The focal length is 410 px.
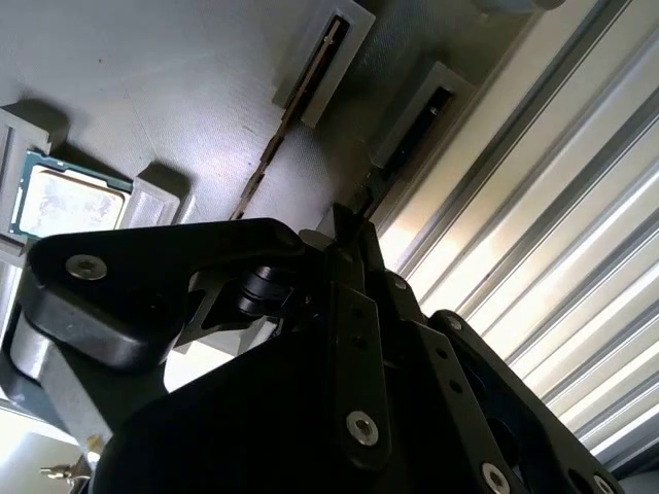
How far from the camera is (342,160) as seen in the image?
0.152 metres

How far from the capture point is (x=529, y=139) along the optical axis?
154mm

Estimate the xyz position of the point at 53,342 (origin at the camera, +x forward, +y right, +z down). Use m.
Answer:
(0.068, -0.046, 0.016)

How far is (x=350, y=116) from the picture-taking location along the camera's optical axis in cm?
14.5

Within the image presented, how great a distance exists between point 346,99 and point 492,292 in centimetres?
11.2

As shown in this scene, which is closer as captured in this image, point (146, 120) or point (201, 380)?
point (201, 380)

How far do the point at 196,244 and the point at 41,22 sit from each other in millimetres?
102

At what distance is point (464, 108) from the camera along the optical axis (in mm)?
146

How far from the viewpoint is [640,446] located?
24.6 centimetres

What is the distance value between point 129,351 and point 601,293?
0.664ft

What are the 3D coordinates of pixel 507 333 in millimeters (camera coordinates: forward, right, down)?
(202, 89, 44)

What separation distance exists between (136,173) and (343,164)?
0.079 m

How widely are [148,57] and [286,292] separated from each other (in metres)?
0.094

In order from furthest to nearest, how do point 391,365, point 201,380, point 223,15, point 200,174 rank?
point 200,174, point 223,15, point 391,365, point 201,380

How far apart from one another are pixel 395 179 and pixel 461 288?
7.5 centimetres

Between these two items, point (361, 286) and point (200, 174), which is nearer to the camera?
point (361, 286)

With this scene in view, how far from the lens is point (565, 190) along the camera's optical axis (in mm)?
164

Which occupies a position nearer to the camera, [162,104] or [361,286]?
[361,286]

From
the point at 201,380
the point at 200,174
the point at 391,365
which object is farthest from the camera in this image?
the point at 200,174

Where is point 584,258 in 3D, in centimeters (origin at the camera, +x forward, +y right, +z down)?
(18.0, 11.4, 0.6)

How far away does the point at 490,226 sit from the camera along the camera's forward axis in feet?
0.564

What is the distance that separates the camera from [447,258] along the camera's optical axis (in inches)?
7.08

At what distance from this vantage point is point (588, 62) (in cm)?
14.1
